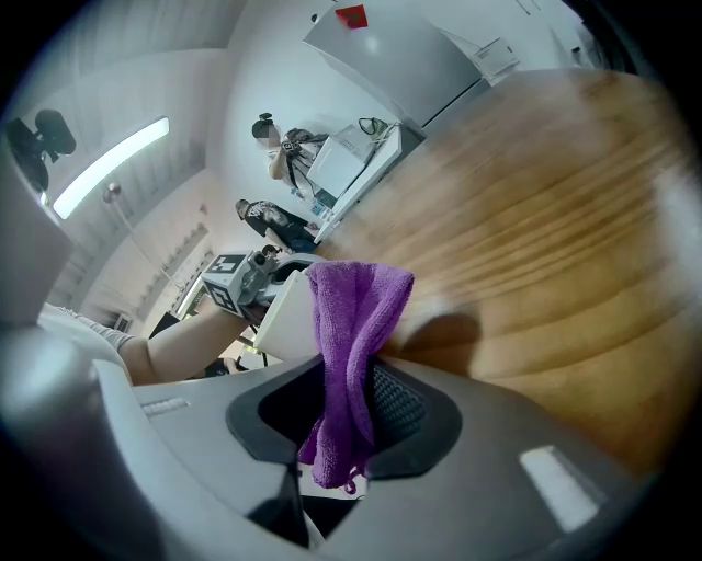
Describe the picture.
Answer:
A fisheye view from a gripper shows it holding a purple cloth beside a wooden surface, with people and equipment in a white-walled room behind.
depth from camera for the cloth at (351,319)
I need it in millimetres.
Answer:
about 103 mm
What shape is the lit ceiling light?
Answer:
It is a long, narrow strip that looks slightly curved through the lens.
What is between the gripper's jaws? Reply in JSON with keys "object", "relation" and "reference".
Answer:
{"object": "purple cloth", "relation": "between", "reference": "gripper jaws"}
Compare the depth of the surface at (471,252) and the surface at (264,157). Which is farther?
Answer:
the surface at (264,157)
